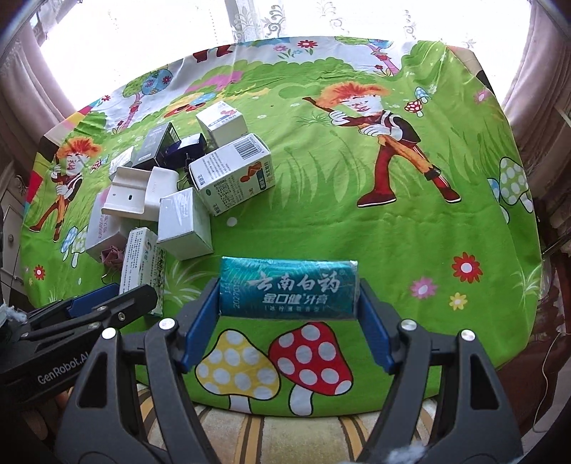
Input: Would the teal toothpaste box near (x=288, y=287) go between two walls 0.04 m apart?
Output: yep
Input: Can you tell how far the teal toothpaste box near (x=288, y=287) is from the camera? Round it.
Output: It's 0.10 m away.
